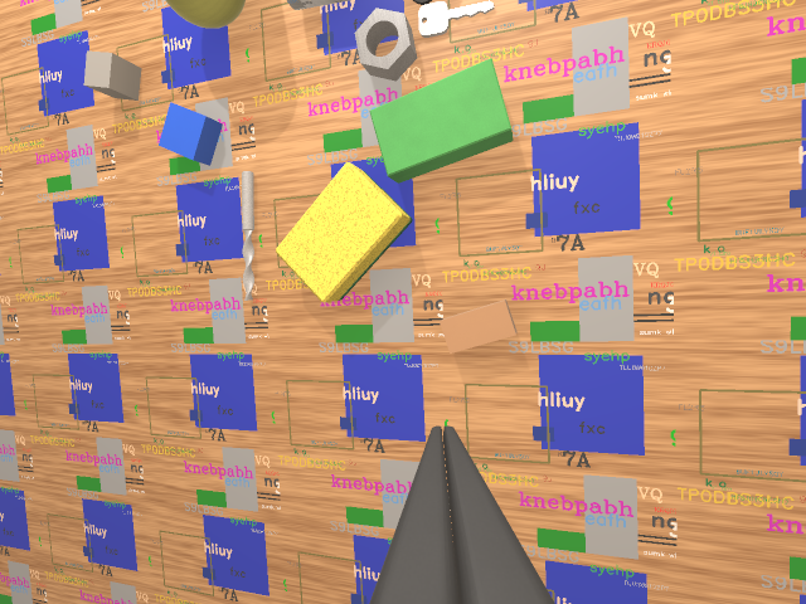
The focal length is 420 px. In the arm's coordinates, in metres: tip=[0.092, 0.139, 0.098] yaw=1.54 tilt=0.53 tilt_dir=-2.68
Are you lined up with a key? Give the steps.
Key: pixel (443, 15)
Spot straight below the gripper: (490, 341)
Gap right in the picture ≈ -0.031 m
Gap up in the picture ≈ 0.238 m
Picture right, in the arm's axes = (cos(yaw), sin(yaw)) = (cos(1.54), sin(1.54)) = (0.031, 1.000)
Picture up, in the arm's axes = (-sin(yaw), cos(yaw)) = (-1.000, 0.031)
Move = gap right × picture right + gap up × picture up = -0.031 × (0.031, 1.000) + 0.238 × (-1.000, 0.031) = (-0.239, -0.024) m
Goal = tip + move = (0.092, 0.139) + (-0.239, -0.024) = (-0.147, 0.115) m
Length of the move = √((-0.239)² + (-0.024)²) = 0.240 m
Lined up (within 0.02 m)? 0.240 ≥ 0.02, so no
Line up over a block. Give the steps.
Block: pixel (479, 326)
Spot straight below the gripper: (490, 341)
Gap right in the picture ≈ -0.005 m
Gap up in the picture ≈ 0.014 m
Picture right, in the arm's axes = (cos(yaw), sin(yaw)) = (cos(1.54), sin(1.54)) = (0.031, 1.000)
Picture up, in the arm's axes = (-sin(yaw), cos(yaw)) = (-1.000, 0.031)
Move = gap right × picture right + gap up × picture up = -0.005 × (0.031, 1.000) + 0.014 × (-1.000, 0.031) = (-0.014, -0.005) m
Goal = tip + move = (0.092, 0.139) + (-0.014, -0.005) = (0.078, 0.134) m
Length of the move = √((-0.014)² + (-0.005)²) = 0.015 m
Already lined up (within 0.02 m)? 0.015 < 0.02, so yes
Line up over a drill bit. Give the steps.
Drill bit: pixel (248, 229)
Spot straight below the gripper: (490, 341)
Gap right in the picture ≈ -0.200 m
Gap up in the picture ≈ 0.093 m
Picture right, in the arm's axes = (cos(yaw), sin(yaw)) = (cos(1.54), sin(1.54)) = (0.031, 1.000)
Picture up, in the arm's axes = (-sin(yaw), cos(yaw)) = (-1.000, 0.031)
Move = gap right × picture right + gap up × picture up = -0.200 × (0.031, 1.000) + 0.093 × (-1.000, 0.031) = (-0.099, -0.197) m
Goal = tip + move = (0.092, 0.139) + (-0.099, -0.197) = (-0.007, -0.058) m
Length of the move = √((-0.099)² + (-0.197)²) = 0.220 m
Already lined up (within 0.02 m)? 0.220 ≥ 0.02, so no
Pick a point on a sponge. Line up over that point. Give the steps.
Sponge: pixel (343, 234)
Spot straight below the gripper: (490, 341)
Gap right in the picture ≈ -0.103 m
Gap up in the picture ≈ 0.082 m
Picture right, in the arm's axes = (cos(yaw), sin(yaw)) = (cos(1.54), sin(1.54)) = (0.031, 1.000)
Picture up, in the arm's axes = (-sin(yaw), cos(yaw)) = (-1.000, 0.031)
Move = gap right × picture right + gap up × picture up = -0.103 × (0.031, 1.000) + 0.082 × (-1.000, 0.031) = (-0.085, -0.100) m
Goal = tip + move = (0.092, 0.139) + (-0.085, -0.100) = (0.007, 0.039) m
Length of the move = √((-0.085)² + (-0.100)²) = 0.131 m
Already lined up (within 0.02 m)? 0.131 ≥ 0.02, so no
